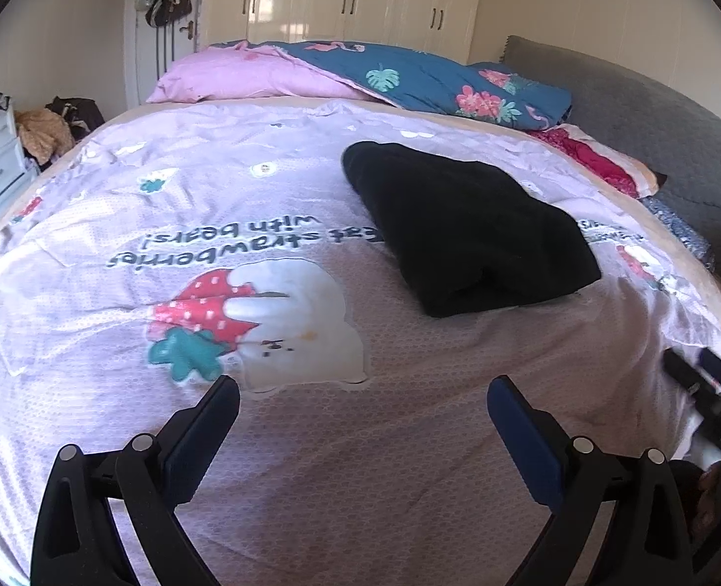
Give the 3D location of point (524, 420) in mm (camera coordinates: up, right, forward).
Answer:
(-39, 50, 77)

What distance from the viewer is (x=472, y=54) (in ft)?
6.977

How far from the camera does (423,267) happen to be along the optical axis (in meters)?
0.213

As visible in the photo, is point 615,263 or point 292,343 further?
point 615,263

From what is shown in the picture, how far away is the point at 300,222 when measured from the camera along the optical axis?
0.298 m

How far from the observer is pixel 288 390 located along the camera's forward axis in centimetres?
15.5

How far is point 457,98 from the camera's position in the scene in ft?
2.990

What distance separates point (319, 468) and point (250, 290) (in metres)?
0.144

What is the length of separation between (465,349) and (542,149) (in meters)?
0.791

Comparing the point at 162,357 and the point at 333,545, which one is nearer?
the point at 333,545

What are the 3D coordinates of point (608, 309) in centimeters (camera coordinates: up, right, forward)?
(-1.6, 25.5, 23.9)

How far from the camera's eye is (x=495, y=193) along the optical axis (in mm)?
275

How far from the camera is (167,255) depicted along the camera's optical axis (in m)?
0.237

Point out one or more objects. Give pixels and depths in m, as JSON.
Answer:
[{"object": "black garment", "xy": [466, 233], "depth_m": 0.217}, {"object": "pink bedspread", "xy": [312, 477], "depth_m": 0.126}]

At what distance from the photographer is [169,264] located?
23.1 centimetres

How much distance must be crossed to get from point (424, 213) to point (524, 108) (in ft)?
3.914

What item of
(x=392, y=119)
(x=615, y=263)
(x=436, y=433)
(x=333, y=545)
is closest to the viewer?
(x=333, y=545)

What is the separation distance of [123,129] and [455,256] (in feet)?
2.338
